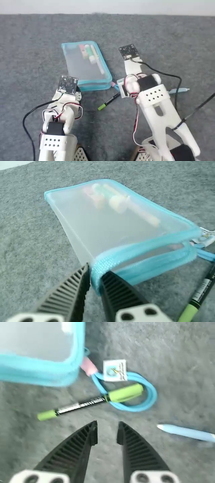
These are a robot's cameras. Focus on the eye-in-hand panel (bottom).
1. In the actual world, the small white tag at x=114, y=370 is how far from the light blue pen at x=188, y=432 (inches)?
roughly 5.0 in
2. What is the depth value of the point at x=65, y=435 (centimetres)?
About 21.0 cm.
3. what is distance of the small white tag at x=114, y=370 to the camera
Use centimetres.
19.7 cm or so.
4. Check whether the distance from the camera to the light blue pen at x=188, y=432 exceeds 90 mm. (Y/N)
Y
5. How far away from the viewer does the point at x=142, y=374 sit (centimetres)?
It's about 19.9 cm away.
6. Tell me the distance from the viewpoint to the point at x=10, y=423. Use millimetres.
It's 211 mm away.
